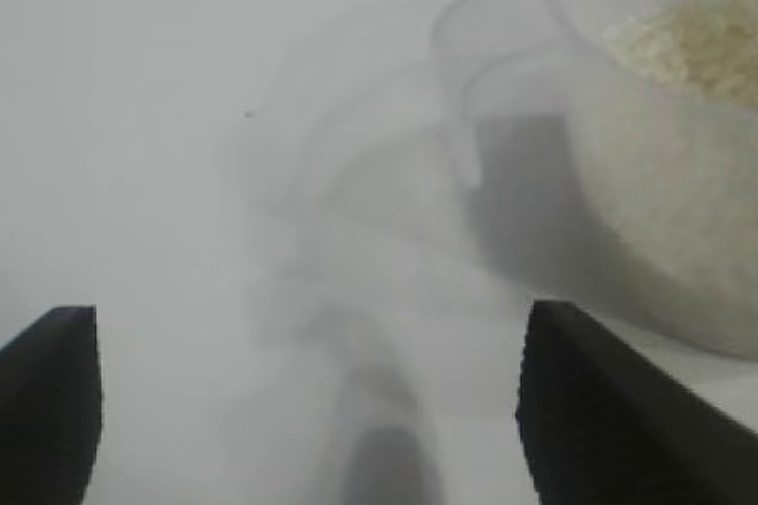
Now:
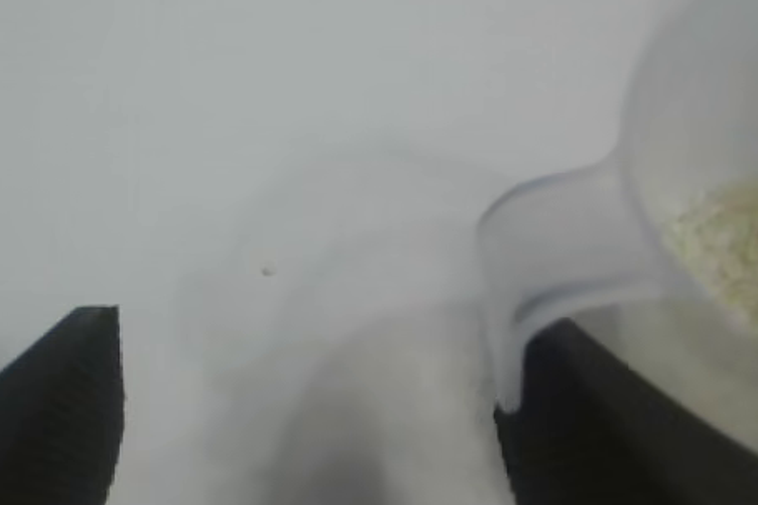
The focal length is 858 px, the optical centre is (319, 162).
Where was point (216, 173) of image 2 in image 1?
[239, 23]
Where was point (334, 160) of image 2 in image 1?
[342, 10]
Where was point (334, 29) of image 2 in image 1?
out of view
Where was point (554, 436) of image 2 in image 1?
on the gripper
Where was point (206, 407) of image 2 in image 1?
[217, 211]
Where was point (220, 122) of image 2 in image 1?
out of view
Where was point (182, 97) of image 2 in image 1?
out of view
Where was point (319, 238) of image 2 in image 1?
[323, 76]
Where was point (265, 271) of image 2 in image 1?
[273, 104]
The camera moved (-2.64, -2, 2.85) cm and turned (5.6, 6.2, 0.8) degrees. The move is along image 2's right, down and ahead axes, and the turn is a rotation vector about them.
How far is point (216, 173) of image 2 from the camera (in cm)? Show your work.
Match in image 1: (239, 23)
Lens distortion: small
Corrected for the turn = (239, 23) rotated by (-5.6, -6.2, -0.8) degrees = (144, 108)
Shift in x = 144 - 216 = -72 px
Pixels from centre = 144 - 319 = -175 px
Depth = (focal length × move right - pixels from centre × move ahead) / shift = (858 × (-2.64) - (-175) × 2.85) / (-72) = (-2265.12 - (-498.75)) / (-72) = -1766.37 / (-72) = 24.5 cm
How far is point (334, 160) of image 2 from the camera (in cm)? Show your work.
Match in image 1: (342, 10)
Lens distortion: small
Corrected for the turn = (342, 10) rotated by (-5.6, -6.2, -0.8) degrees = (248, 95)
Shift in x = 248 - 334 = -86 px
Pixels from centre = 248 - 319 = -71 px
Depth = (focal length × move right - pixels from centre × move ahead) / shift = (858 × (-2.64) - (-71) × 2.85) / (-86) = (-2265.12 - (-202.35)) / (-86) = -2062.77 / (-86) = 24.0 cm
